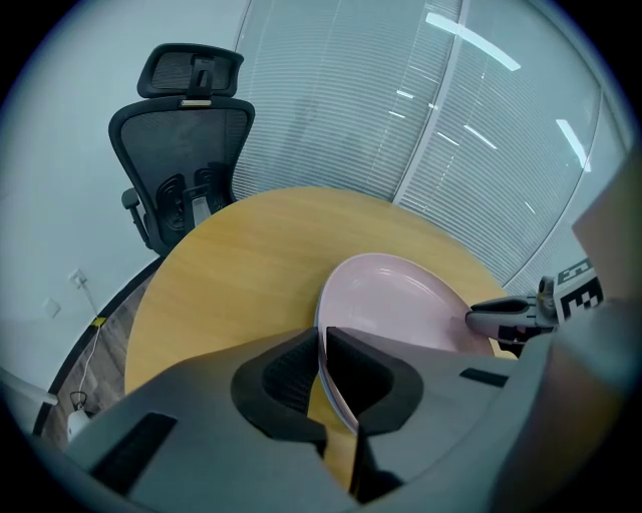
please estimate depth for the point at column 428, row 341
Spell it out.
Answer: Sixteen centimetres
please estimate depth for the point at column 320, row 158
Spell it out.
Answer: Seventy-one centimetres
please estimate depth for the point at column 365, row 245
Spell it out.
Answer: Thirty-two centimetres
please estimate depth for the point at column 211, row 288
Spell it out.
Answer: Sixteen centimetres
please estimate depth for the point at column 347, row 192
Spell it out.
Answer: Fifty-nine centimetres
please estimate depth for the point at column 280, row 305
Spell it out.
Answer: Seventeen centimetres
What's the camera depth reading for the point at column 372, row 286? Spell it out.
Answer: Eighteen centimetres
What's the length of the vector from the point at column 428, row 341 to the point at column 365, row 245? Spell it out.
Answer: Twenty-one centimetres
